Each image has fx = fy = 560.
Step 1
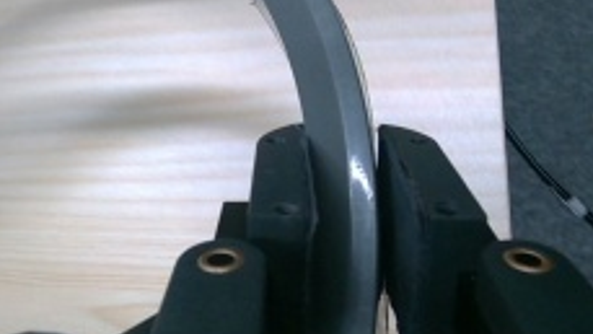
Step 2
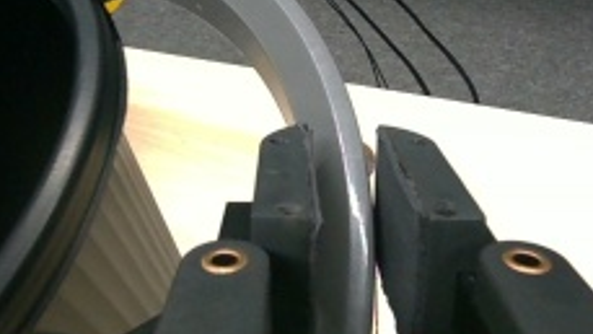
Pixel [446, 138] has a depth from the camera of 46 cm.
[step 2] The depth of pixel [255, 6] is 14 cm.
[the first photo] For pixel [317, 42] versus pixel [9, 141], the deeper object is pixel [9, 141].
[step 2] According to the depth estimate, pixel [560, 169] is 43 cm from the camera.
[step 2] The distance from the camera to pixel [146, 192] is 25 cm.
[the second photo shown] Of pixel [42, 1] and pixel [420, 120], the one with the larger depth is pixel [420, 120].
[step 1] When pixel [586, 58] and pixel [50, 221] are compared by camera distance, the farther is pixel [586, 58].
